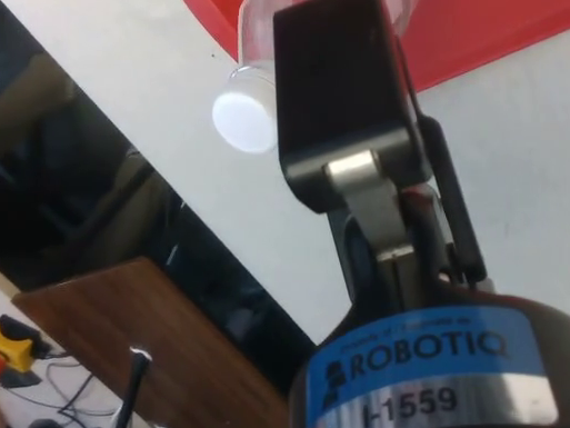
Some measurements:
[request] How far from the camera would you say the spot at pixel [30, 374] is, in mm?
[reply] 1386 mm.
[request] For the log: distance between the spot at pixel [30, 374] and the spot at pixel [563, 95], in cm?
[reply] 123.0 cm.
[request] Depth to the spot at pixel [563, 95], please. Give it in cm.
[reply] 45.4 cm.
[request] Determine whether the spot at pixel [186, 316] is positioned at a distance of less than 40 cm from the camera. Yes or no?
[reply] No.
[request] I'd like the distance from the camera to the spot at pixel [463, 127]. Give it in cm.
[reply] 50.5 cm.
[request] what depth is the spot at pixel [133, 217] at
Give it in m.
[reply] 1.509 m.
